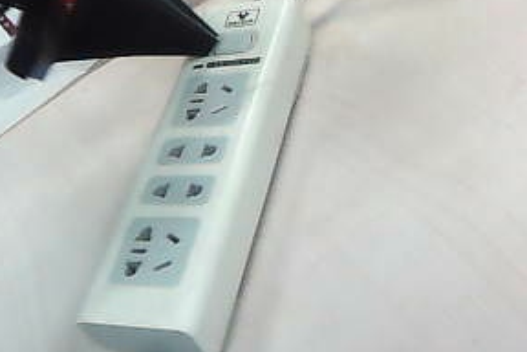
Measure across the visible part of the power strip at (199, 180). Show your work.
True size ≈ 5.9 cm
Opposite edges: (147, 159), (262, 206)
Apparent size = √((262 − 147)² + (206 − 159)²) = 124 px
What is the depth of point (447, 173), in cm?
36.8
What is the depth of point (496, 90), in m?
0.389
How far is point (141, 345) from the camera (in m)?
0.346
